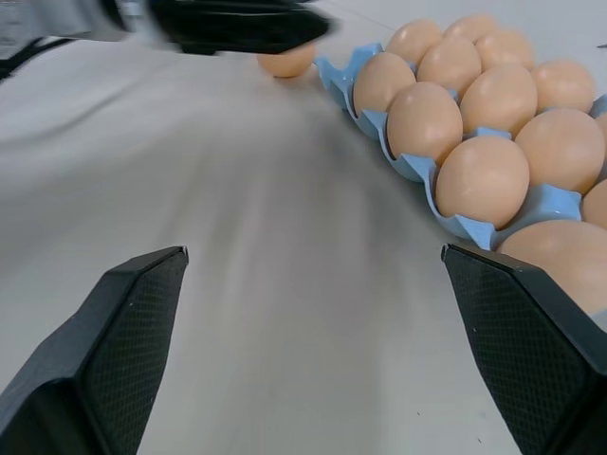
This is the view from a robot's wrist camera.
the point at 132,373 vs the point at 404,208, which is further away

point at 404,208

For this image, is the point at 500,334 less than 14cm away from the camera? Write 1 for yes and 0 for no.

1

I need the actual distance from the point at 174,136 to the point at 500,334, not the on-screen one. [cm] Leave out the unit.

25.5

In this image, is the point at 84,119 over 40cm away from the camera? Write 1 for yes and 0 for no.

0

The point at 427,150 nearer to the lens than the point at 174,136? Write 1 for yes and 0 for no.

1

